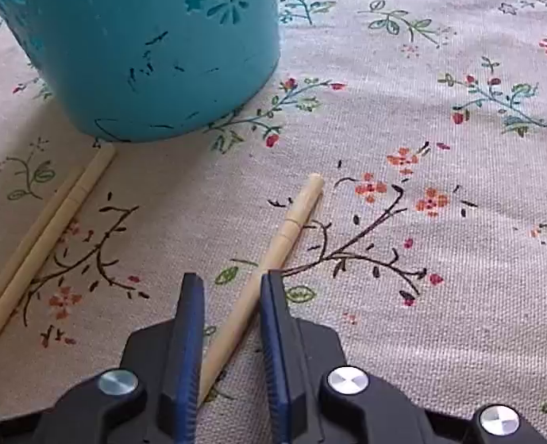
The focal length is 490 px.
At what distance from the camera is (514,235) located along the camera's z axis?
130 millimetres

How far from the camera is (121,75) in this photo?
148mm

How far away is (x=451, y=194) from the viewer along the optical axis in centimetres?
14.2

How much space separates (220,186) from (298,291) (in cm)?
4.7

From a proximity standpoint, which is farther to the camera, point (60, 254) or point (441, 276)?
point (60, 254)

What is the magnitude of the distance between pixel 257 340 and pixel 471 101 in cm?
11.1

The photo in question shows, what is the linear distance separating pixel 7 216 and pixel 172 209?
2.66 inches

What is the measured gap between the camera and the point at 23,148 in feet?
0.61

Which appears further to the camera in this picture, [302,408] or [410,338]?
[410,338]

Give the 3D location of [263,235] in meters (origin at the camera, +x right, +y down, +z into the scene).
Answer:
(-0.003, 0.004, 0.146)

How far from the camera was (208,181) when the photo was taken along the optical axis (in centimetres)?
16.1

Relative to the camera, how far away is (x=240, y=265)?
14.1 cm

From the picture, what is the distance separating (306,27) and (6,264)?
15.7 cm

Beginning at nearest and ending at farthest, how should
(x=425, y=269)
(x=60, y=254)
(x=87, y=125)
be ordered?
(x=425, y=269) < (x=60, y=254) < (x=87, y=125)

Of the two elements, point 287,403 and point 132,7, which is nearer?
point 287,403

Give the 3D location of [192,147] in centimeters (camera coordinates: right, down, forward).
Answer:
(-2.9, -2.6, 17.2)

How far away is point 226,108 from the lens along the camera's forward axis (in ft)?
0.58

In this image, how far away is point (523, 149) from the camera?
0.485 feet

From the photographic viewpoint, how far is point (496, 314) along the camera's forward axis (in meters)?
0.12

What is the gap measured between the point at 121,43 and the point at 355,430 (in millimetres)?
124

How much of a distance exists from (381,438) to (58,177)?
5.99 inches

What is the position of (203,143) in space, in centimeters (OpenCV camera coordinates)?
(-2.5, -2.8, 17.2)

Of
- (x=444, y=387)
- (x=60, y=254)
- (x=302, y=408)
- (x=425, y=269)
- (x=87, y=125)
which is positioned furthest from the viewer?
(x=87, y=125)
